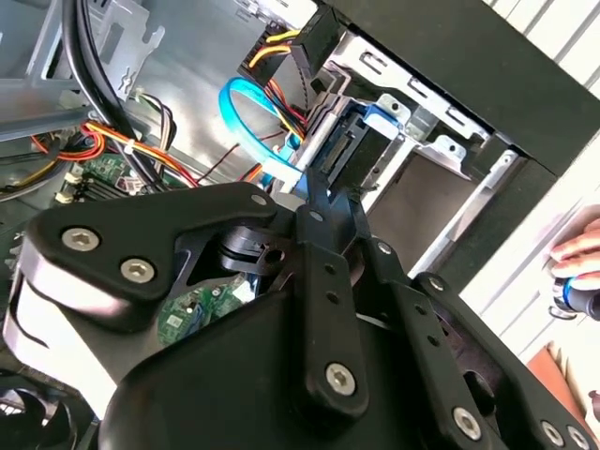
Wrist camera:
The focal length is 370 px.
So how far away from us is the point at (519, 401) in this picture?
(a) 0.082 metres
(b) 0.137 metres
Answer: a
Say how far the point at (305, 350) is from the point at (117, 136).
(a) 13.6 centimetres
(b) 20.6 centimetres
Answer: b
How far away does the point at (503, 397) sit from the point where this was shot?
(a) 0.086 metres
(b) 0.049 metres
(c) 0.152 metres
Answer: a
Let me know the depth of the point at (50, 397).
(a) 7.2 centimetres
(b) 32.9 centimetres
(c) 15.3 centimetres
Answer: b
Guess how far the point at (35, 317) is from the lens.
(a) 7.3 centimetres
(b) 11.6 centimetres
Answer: a
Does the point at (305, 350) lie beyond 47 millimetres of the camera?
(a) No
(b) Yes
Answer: b
